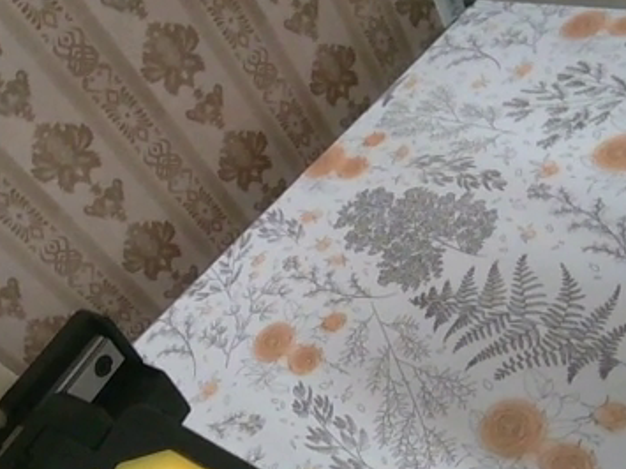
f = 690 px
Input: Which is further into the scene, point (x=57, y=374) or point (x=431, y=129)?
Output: Point (x=431, y=129).
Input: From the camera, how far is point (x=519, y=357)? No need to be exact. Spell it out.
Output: Forty-six centimetres.
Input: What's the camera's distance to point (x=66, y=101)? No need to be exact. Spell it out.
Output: Sixty-four centimetres.
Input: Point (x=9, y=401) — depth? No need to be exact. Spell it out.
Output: Sixteen centimetres.
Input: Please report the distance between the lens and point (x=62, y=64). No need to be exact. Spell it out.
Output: Sixty-two centimetres.
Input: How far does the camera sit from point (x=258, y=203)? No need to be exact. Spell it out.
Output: Seventy-nine centimetres.
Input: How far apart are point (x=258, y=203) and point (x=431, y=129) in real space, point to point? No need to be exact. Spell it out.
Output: Twenty-two centimetres.
